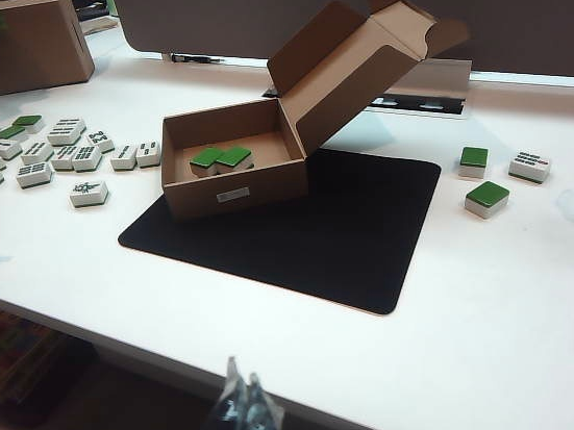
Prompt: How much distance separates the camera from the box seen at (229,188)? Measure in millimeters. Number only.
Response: 613

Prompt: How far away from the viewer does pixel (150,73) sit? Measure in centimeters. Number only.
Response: 107.9

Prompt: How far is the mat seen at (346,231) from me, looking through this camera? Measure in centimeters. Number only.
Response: 58.5

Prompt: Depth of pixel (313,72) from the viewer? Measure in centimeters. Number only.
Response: 73.4

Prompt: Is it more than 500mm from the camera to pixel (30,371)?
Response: yes

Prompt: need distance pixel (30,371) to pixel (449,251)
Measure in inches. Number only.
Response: 43.7

